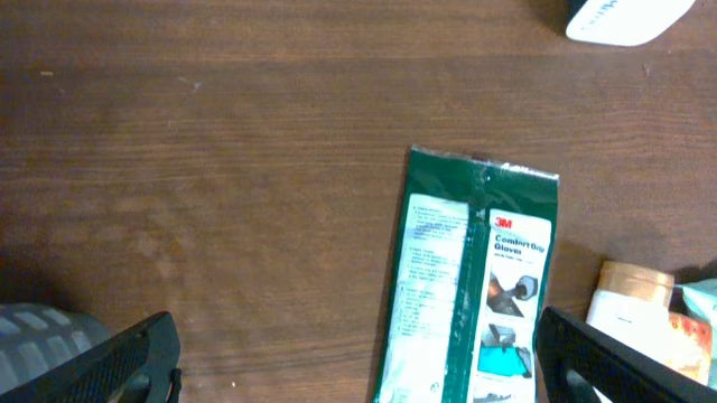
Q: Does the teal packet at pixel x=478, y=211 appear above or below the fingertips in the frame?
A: Above
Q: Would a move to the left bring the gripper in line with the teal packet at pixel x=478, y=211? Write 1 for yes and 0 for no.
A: 0
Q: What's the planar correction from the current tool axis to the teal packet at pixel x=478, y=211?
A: Right 104 mm; down 74 mm
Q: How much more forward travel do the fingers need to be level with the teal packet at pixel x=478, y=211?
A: Roughly 211 mm
